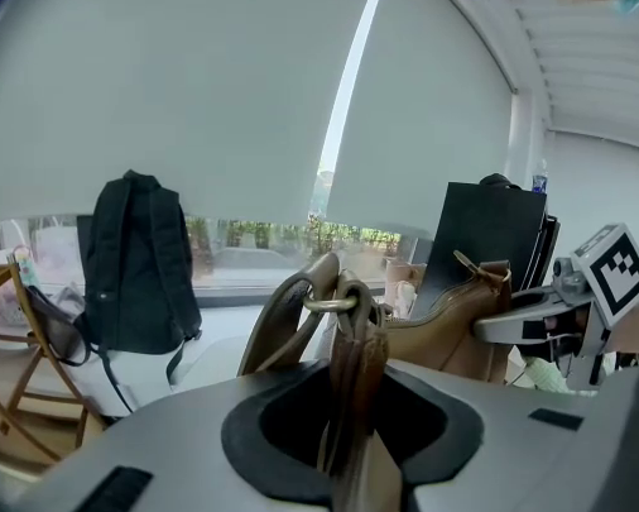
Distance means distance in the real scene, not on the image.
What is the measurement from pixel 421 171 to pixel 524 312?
0.934m

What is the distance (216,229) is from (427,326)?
39.29 inches

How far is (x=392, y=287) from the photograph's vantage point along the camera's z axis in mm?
906

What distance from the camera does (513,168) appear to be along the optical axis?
1.204 m

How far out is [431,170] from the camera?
86.3 cm

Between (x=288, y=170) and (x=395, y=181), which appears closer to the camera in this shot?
(x=288, y=170)

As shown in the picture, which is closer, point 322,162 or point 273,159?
point 273,159

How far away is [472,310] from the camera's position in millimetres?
147

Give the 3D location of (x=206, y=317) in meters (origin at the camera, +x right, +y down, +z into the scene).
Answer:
(-0.434, 0.228, 0.665)

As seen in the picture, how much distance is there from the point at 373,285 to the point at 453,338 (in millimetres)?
1013

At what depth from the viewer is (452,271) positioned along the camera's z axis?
1.930 feet

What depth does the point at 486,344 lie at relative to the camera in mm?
139

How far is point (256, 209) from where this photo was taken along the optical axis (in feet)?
2.188

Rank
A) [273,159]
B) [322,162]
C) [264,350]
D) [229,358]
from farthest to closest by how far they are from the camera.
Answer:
[322,162]
[273,159]
[229,358]
[264,350]

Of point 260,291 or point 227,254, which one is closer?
point 260,291

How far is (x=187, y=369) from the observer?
16.84 inches

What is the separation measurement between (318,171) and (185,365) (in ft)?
2.540

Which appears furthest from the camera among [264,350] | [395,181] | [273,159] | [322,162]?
[395,181]

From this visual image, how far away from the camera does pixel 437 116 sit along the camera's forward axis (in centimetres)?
77.0

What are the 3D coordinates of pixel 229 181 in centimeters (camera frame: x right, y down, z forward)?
(-30.1, -24.5, 59.4)

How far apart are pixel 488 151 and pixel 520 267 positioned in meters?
1.314

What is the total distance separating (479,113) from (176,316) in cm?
198.0

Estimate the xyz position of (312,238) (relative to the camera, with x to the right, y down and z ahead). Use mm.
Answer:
(-43, -108, 1156)
